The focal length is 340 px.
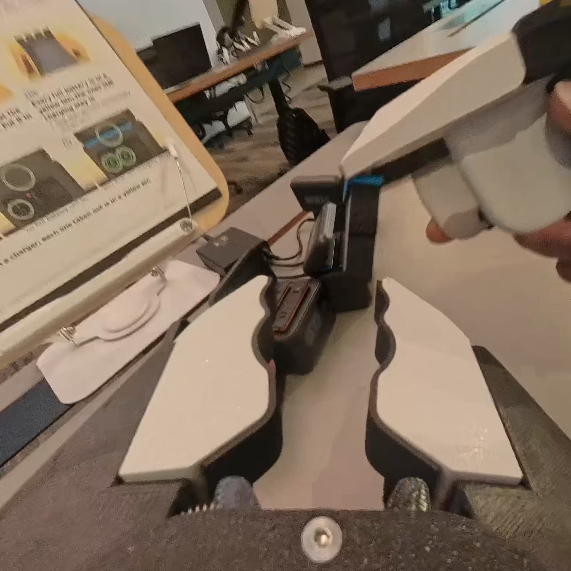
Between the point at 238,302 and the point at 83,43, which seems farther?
the point at 83,43

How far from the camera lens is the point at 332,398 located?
263 millimetres

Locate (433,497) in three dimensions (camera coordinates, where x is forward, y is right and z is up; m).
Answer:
(0.059, 0.029, -0.041)

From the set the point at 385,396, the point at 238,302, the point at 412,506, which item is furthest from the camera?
the point at 238,302

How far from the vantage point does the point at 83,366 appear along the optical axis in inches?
17.00

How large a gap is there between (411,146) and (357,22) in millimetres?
1656

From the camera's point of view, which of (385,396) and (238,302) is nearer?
(385,396)

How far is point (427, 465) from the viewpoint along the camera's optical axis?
0.059 m

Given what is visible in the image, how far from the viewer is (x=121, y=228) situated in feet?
1.173

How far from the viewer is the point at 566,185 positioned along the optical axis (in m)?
0.097

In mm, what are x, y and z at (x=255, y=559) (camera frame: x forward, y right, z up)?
(45, -4, -38)

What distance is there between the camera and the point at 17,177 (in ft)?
1.097

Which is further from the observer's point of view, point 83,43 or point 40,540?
point 83,43

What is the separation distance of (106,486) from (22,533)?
0.038ft

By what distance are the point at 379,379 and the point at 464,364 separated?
0.023 meters

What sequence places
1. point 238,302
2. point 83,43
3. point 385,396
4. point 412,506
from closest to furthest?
point 412,506
point 385,396
point 238,302
point 83,43

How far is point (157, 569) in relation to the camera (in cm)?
4.6

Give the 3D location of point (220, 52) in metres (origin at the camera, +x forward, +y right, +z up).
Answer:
(2.090, -0.345, 1.314)

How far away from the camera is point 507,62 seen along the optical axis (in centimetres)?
8.9

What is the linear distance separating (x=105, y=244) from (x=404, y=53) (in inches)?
30.66

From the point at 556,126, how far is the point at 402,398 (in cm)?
9.4

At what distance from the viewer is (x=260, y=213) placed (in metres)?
0.609

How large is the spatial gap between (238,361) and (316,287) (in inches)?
8.58
